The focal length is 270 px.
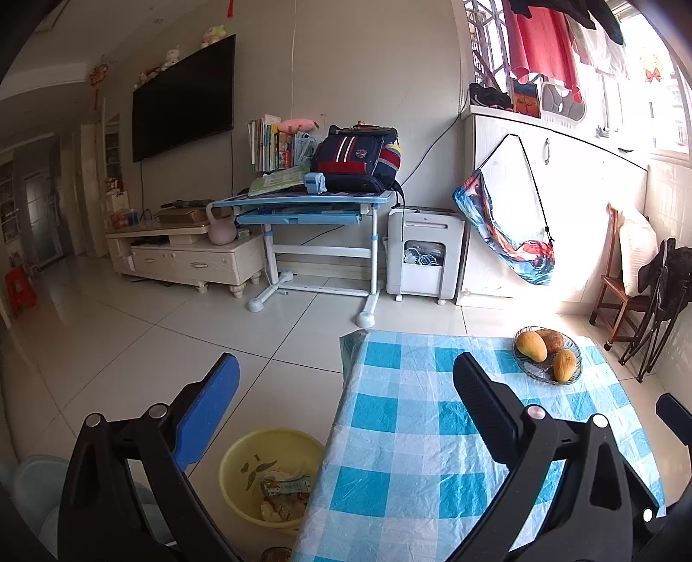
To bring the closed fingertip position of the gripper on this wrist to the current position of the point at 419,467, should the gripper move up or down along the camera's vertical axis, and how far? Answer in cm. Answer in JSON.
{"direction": "down", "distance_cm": 17.3}

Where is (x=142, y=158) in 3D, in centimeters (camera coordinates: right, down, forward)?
(-171.3, -103.5, 159.8)

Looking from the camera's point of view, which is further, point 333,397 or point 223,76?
point 223,76

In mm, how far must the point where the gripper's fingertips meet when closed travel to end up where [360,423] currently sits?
220

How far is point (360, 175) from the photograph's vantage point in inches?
36.97

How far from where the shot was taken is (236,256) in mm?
1347

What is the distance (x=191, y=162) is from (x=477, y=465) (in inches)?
84.36

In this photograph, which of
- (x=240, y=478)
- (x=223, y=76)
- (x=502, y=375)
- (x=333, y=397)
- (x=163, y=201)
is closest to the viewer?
(x=502, y=375)

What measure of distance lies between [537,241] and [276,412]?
4.353ft

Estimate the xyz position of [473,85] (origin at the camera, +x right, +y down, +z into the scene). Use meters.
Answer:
(0.720, -1.095, 1.063)

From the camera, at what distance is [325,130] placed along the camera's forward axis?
130.8 centimetres

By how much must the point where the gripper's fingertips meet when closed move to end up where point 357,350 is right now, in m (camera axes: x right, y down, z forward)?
(0.021, 0.079, 0.295)

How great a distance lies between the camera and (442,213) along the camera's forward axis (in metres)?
1.18

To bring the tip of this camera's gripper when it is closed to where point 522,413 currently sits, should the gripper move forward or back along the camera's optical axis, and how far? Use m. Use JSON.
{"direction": "back", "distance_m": 0.063}

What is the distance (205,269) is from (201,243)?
16.6 cm

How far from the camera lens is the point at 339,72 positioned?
1.13 meters

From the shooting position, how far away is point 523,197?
3.220ft

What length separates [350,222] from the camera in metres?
1.00

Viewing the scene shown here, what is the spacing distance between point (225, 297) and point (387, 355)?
4.333ft

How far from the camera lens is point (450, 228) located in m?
1.15

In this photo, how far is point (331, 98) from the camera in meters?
1.21

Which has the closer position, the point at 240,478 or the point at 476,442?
the point at 476,442

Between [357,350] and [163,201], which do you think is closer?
[357,350]

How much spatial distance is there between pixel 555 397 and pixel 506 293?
1.07m

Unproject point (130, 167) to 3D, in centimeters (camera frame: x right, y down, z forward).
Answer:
(-204.1, -108.6, 175.1)

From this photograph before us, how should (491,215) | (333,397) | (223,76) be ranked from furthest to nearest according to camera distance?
(223,76) > (491,215) > (333,397)

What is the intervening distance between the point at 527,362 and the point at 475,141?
99.6 cm
